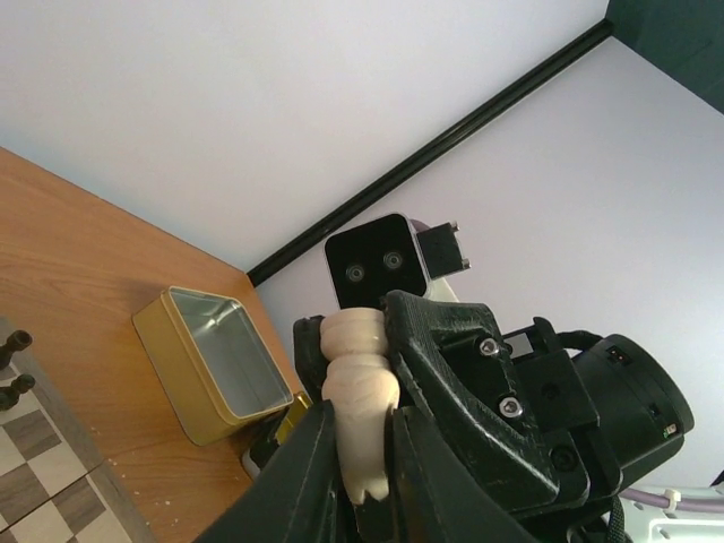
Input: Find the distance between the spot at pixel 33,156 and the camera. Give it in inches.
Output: 21.6 inches.
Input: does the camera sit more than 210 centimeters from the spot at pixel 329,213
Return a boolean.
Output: False
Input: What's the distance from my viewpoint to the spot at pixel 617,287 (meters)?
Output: 0.788 meters.
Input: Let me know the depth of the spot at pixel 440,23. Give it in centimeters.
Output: 72.3 centimeters.
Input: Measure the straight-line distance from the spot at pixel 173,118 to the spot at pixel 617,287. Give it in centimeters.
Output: 78.0 centimeters.
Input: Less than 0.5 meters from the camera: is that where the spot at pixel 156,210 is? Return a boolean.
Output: False
